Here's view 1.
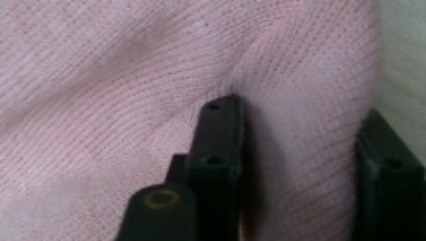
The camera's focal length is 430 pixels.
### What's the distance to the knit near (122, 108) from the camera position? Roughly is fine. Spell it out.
Ten centimetres.

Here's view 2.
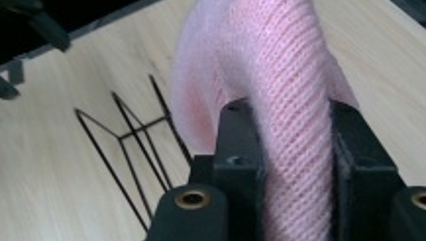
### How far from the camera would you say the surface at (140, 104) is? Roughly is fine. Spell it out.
Fifty-five centimetres.

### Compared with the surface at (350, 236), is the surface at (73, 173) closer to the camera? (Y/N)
N.

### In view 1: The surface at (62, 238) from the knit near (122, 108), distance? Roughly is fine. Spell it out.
Three centimetres.

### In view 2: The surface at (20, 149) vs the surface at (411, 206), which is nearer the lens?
The surface at (411, 206).

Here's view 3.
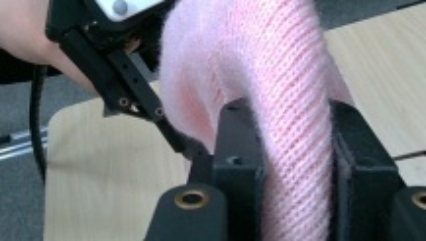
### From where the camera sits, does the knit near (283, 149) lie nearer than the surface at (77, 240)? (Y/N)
Y.

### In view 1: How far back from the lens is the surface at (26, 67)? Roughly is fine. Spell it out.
Eleven centimetres.

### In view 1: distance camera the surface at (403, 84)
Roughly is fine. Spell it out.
Eleven centimetres.

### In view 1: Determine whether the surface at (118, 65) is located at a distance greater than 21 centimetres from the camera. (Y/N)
N.

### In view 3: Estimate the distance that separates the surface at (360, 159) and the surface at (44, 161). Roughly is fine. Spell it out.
Fifty-one centimetres.

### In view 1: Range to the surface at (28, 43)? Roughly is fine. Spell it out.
Ten centimetres.

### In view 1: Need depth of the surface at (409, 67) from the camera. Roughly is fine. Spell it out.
Eleven centimetres.

